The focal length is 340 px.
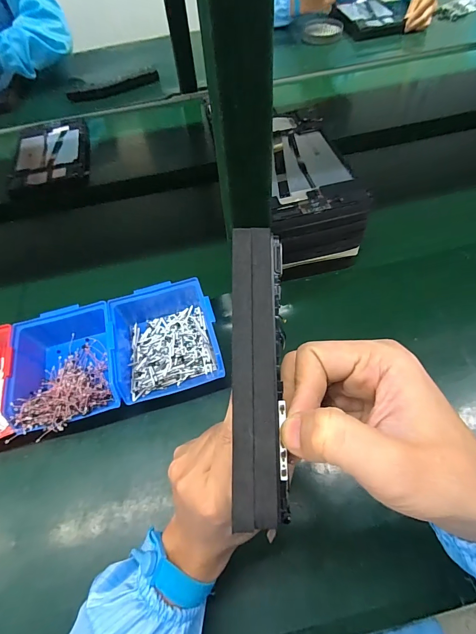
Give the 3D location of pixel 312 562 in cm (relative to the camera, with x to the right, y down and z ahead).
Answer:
(7.3, 24.0, 33.3)

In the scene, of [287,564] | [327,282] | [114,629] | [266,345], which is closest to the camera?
[266,345]

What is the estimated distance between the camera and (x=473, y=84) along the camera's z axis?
3.111ft

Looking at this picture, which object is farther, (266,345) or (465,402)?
(465,402)

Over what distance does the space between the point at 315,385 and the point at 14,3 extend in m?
1.20

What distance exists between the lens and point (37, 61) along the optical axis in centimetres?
86.2

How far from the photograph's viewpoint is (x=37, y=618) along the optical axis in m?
0.33

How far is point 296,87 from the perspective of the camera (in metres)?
1.10

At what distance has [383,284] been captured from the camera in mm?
496

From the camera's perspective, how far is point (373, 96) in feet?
3.83

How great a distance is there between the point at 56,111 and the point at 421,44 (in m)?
1.09

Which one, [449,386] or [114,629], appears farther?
[449,386]

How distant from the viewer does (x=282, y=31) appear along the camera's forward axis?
3.370 feet

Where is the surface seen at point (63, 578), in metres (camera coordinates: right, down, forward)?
(-0.175, 0.262, 0.342)

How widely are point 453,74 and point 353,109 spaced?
339 millimetres

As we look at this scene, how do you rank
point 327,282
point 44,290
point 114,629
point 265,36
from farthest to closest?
point 44,290, point 327,282, point 114,629, point 265,36

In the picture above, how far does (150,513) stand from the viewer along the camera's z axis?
0.37 m

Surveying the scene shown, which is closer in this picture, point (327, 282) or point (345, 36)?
point (327, 282)

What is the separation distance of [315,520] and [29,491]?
31.6cm

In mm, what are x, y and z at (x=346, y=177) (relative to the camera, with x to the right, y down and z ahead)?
(145, -186, 454)

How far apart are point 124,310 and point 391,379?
394 mm

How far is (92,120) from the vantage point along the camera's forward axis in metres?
1.10

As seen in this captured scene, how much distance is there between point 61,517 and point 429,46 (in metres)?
1.41
